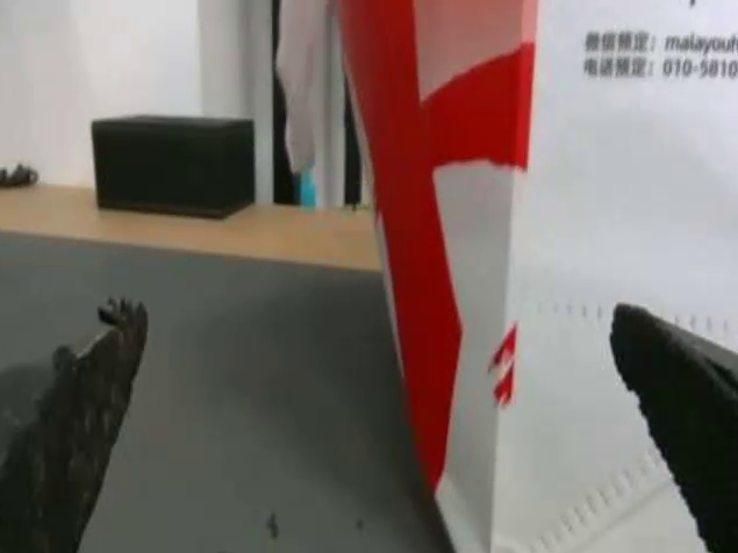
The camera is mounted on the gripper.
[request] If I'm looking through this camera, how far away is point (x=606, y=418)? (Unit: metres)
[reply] About 0.196 m.
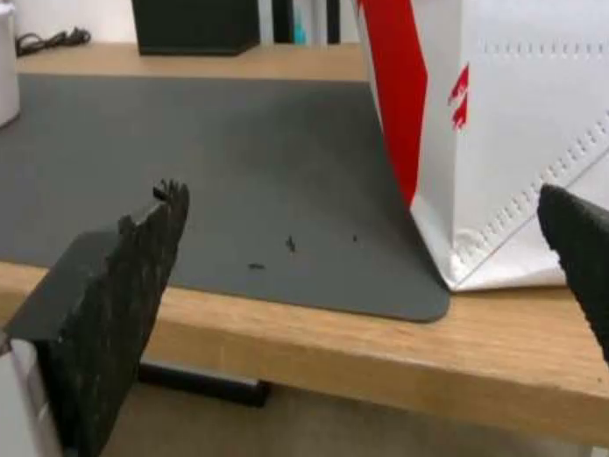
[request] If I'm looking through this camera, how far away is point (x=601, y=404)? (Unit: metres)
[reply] About 0.164 m.
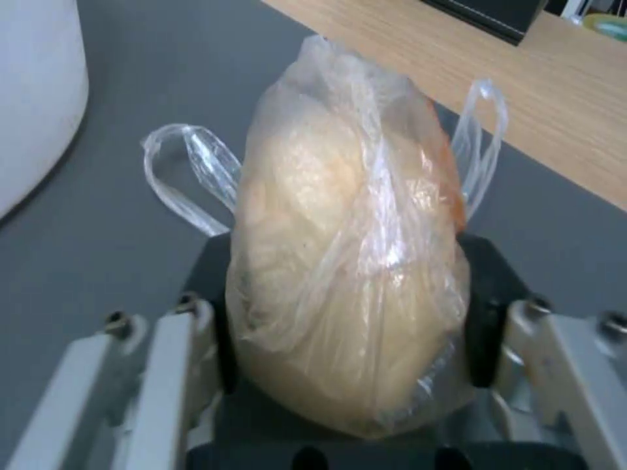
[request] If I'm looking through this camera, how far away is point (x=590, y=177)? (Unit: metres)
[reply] About 0.175 m.
